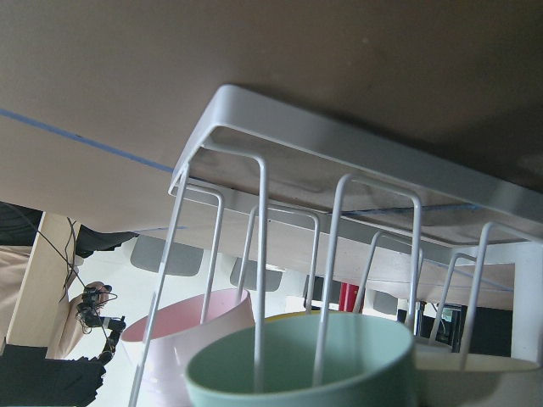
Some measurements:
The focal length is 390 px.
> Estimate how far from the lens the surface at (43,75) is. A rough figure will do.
15 centimetres
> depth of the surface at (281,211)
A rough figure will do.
26 centimetres
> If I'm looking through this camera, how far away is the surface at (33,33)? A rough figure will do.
12 centimetres
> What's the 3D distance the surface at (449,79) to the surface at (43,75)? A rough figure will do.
14 centimetres
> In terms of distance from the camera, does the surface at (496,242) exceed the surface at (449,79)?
yes
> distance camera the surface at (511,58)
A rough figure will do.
10 centimetres
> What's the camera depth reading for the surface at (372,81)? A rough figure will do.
11 centimetres
